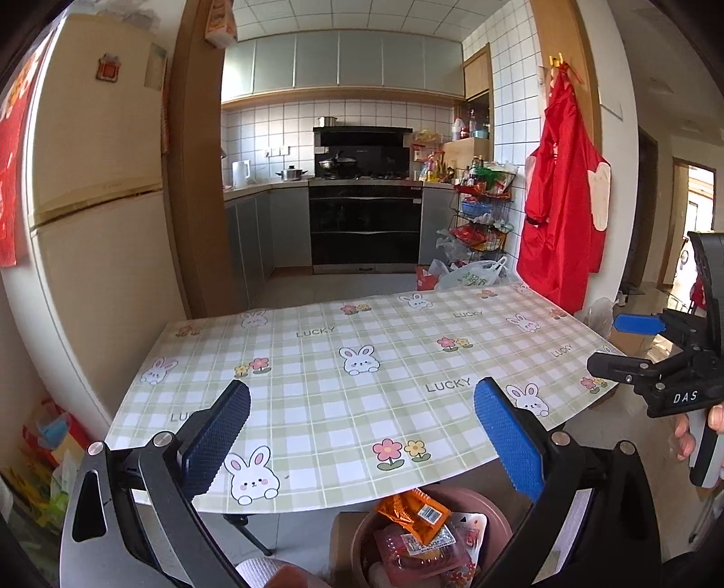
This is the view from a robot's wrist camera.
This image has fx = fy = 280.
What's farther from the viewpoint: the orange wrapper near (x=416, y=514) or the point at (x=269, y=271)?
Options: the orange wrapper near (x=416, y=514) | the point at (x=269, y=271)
the point at (x=269, y=271)
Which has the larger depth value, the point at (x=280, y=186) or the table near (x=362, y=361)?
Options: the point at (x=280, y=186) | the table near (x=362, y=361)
the point at (x=280, y=186)
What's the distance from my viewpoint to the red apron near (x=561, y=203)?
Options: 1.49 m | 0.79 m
0.79 m
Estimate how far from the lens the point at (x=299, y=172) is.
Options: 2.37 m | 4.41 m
2.37 m
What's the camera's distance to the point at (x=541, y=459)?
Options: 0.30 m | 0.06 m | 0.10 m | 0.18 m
0.06 m
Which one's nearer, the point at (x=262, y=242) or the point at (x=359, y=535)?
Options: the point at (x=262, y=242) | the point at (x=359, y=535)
the point at (x=359, y=535)
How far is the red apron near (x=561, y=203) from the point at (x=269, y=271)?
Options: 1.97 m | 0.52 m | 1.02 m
1.97 m
